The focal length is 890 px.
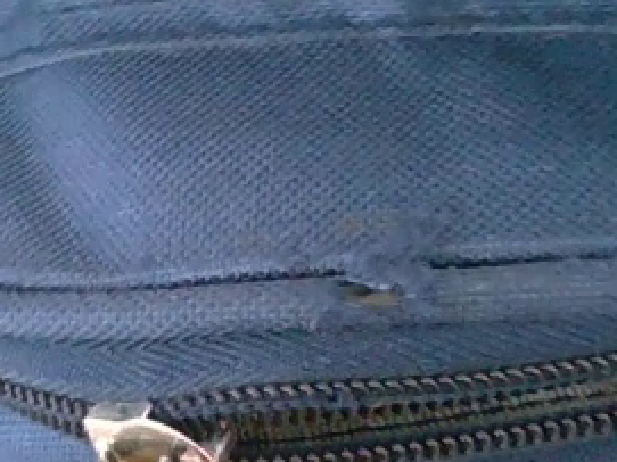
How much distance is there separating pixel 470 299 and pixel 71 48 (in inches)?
1.94

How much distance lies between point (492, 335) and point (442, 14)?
0.032 metres

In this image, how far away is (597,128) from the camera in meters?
0.091

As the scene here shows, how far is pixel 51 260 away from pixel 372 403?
0.037 m

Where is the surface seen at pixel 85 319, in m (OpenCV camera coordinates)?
(-0.023, 0.009, 0.090)

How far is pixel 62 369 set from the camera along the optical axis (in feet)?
0.310

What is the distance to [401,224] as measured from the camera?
0.088m

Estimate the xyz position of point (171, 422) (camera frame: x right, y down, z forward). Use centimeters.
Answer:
(-1.4, 2.0, 9.2)

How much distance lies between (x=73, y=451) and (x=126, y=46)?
46mm

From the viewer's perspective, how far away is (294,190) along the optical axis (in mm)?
89

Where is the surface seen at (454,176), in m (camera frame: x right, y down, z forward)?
(0.014, -0.005, 0.090)

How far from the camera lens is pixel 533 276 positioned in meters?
0.089

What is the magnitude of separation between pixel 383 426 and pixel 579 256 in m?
0.026

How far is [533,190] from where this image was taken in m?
0.090

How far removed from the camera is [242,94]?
0.301ft

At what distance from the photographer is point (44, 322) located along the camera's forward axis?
0.297 ft

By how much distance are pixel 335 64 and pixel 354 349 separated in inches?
1.13

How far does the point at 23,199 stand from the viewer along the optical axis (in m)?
0.095
